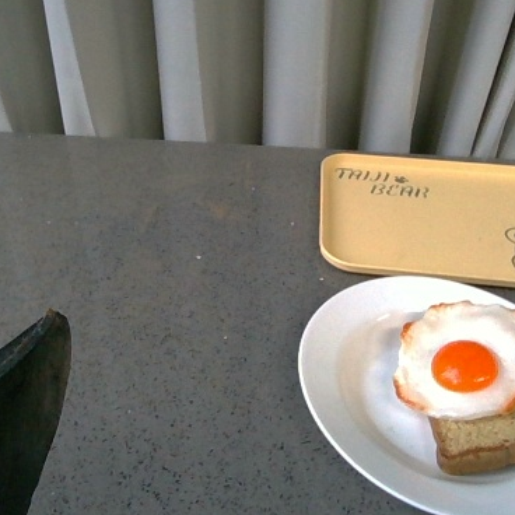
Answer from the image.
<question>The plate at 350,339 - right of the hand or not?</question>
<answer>yes</answer>
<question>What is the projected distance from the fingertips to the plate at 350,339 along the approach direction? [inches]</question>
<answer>~9 in</answer>
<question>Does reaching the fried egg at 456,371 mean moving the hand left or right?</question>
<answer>right</answer>
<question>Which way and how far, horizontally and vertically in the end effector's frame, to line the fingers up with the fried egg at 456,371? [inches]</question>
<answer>5 in right; 8 in down</answer>
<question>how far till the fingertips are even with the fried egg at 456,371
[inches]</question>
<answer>~7 in</answer>
